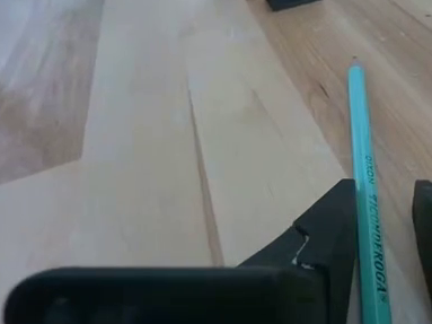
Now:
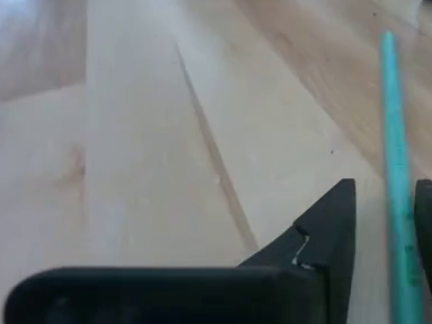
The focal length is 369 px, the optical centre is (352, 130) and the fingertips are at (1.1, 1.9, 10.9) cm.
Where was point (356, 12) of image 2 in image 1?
[410, 46]
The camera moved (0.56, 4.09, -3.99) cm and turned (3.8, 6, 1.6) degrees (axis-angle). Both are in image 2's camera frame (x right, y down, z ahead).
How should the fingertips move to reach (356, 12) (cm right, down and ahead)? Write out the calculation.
Same point in image 1: (410, 46)
Lens distortion: small
Without the rotation = (410, 46) rotated by (-3.8, -6, -1.6) degrees = (368, 71)
Parallax in y = 71 - 12 = 59 px
Pixels from centre = 71 - 130 = -59 px
Depth = (focal length * move down - pixels from centre * move ahead) / parallax = (369 * 4.09 - (-59) * (-3.99)) / 59 = (1509.21 - 235.41) / 59 = 1273.8 / 59 = 21.6 cm
Right of the camera = (x - centre x) * depth / focal length = (356 - 352) * 21.6 / 369 = 0.2 cm
Down from the camera = (y - centre y) * depth / focal length = (12 - 130) * 21.6 / 369 = -6.9 cm
Offset = (right, down, depth) - fingertips = (0.2, -6.9, 21.6) - (1.1, 1.9, 10.9) = (-0.9, -8.8, 10.7) cm
Between the fingers? no
